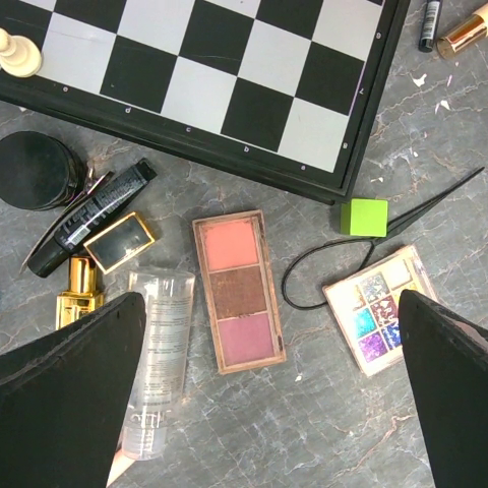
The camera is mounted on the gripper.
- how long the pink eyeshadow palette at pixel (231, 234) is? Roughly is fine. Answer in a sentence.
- Measured end to end, the pink eyeshadow palette at pixel (231, 234) is approximately 4 in.
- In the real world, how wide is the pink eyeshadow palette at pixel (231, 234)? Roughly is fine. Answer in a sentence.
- The pink eyeshadow palette at pixel (231, 234) has a width of 2 in.
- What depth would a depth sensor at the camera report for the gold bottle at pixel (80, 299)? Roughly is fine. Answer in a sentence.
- The gold bottle at pixel (80, 299) is at a depth of 11 in.
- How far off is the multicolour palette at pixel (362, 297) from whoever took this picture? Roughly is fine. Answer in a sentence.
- The distance between the lens and the multicolour palette at pixel (362, 297) is 12 in.
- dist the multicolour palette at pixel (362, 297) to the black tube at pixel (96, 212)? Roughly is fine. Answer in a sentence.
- Between the multicolour palette at pixel (362, 297) and the black tube at pixel (96, 212), the distance is 7 in.
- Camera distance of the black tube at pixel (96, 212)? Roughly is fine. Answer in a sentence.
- From the lens, the black tube at pixel (96, 212) is about 11 in away.
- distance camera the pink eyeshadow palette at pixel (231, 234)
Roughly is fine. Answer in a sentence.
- Measured from the camera, the pink eyeshadow palette at pixel (231, 234) is 12 in away.
